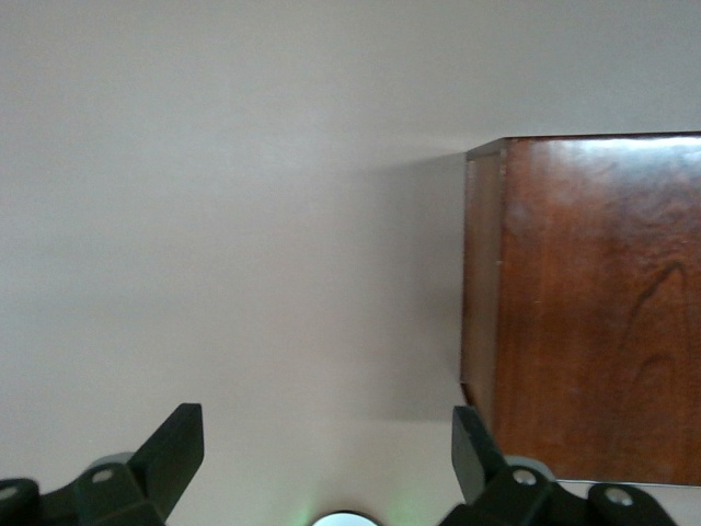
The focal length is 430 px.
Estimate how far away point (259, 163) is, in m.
0.61
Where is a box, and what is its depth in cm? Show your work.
Position in the image: (596, 307)
Opposite edges: (580, 136), (580, 478)
Span in the image = 478 - 136 = 342 px
Physical span ≈ 33.6 cm
Depth = focal length × physical span / span in the image = 430 × 33.6 / 342 = 42.2 cm
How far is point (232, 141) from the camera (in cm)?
60.5
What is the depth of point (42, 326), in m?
0.69
